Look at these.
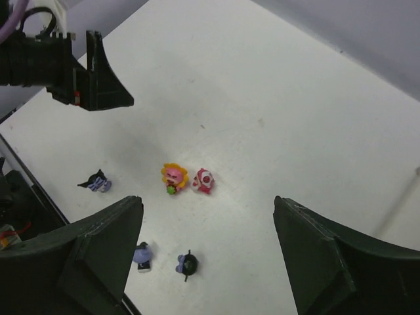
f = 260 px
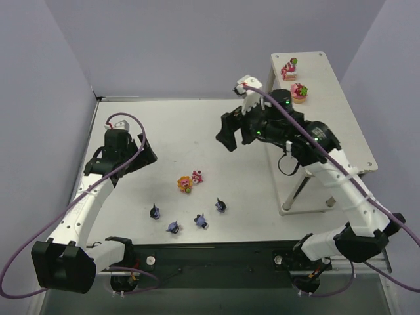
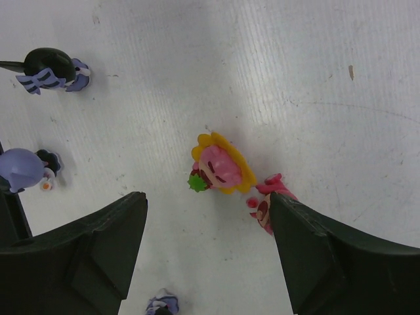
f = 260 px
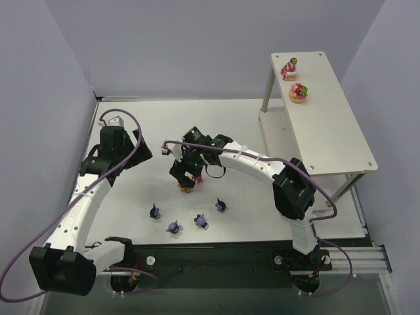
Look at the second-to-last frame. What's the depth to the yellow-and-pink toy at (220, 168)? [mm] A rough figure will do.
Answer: 186 millimeters, roughly.
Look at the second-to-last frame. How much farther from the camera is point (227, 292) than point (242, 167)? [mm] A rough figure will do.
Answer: It's 71 millimeters deeper.
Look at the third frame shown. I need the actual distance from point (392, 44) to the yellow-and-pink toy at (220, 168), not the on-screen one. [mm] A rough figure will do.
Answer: Around 177 millimeters, point to point.
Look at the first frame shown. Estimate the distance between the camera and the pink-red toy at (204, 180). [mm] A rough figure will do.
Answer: The camera is 484 millimeters from the pink-red toy at (204, 180).
